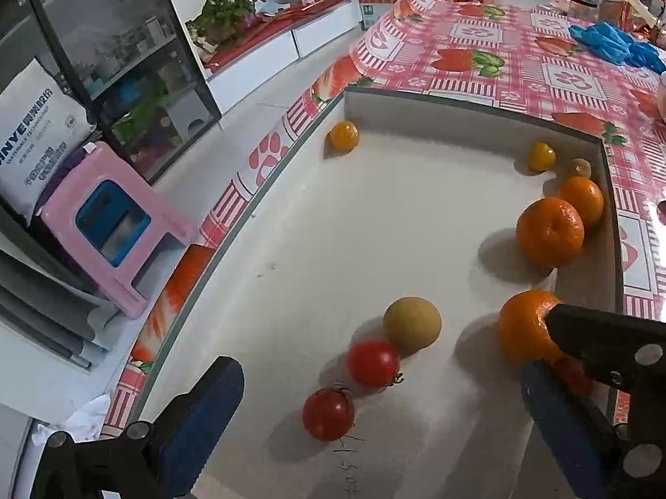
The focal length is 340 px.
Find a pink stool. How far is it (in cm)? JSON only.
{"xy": [104, 214], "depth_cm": 88.6}
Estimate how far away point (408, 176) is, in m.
0.236
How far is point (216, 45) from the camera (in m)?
1.203
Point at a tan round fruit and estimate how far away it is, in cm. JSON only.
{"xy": [411, 319], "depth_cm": 15.3}
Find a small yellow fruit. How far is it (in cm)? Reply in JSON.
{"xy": [541, 155], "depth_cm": 21.8}
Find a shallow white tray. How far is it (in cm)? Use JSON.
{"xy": [442, 484], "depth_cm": 13.0}
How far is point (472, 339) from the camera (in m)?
0.167
